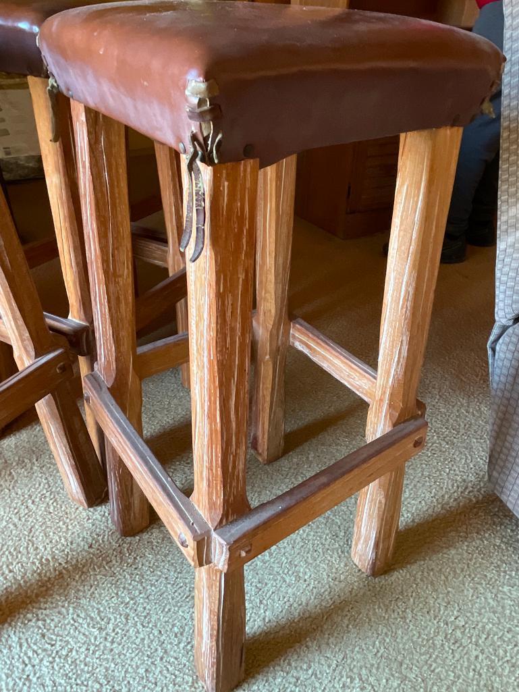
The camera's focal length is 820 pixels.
depth reading for the stool leg near [404, 321] = 109 cm.
depth reading for the leather lacing strap near [195, 202] = 83 cm.
depth reading for the wooden stretcher rail near [315, 496] = 105 cm.
the stool leg near [404, 321] width, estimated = 6 cm.
